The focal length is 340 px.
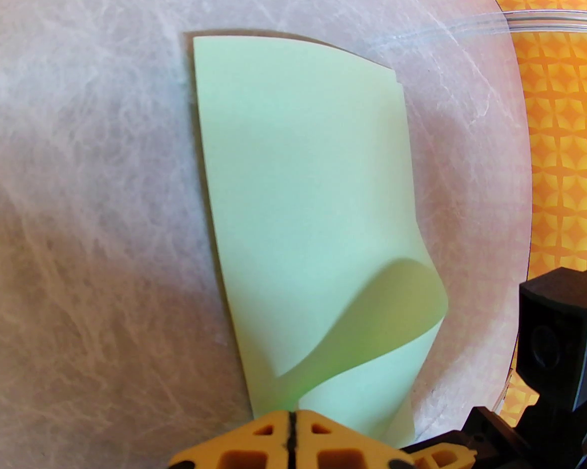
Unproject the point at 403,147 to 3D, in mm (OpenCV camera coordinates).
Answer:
(46, -37, 134)

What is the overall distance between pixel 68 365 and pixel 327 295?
0.078 meters

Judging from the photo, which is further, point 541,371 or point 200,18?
point 541,371

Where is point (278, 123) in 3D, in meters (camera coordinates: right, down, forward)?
(-0.004, -0.030, 0.089)

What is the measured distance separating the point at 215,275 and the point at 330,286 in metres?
0.041

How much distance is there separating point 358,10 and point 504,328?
40.6cm

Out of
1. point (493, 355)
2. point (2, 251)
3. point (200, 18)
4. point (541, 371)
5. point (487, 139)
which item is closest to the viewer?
point (2, 251)

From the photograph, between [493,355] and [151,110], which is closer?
[151,110]

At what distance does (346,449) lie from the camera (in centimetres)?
6.5

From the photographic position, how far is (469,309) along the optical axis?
22.2 centimetres

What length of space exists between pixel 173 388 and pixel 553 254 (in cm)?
66.1

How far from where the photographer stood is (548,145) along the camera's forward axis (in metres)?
0.464

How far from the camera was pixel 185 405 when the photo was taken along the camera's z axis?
0.076m

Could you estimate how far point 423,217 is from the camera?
0.497 ft

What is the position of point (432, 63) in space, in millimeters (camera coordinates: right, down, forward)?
(78, -96, 156)

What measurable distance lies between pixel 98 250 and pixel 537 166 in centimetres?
67.1

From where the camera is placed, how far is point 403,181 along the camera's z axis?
13.4 centimetres

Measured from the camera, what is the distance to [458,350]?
0.218 m

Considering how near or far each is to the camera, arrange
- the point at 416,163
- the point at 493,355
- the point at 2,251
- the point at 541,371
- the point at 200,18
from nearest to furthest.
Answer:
the point at 2,251 < the point at 200,18 < the point at 541,371 < the point at 416,163 < the point at 493,355

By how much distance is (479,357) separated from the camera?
0.275 meters

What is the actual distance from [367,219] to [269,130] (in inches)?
1.96

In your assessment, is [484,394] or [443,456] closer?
[443,456]

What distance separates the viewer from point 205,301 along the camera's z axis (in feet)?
0.258
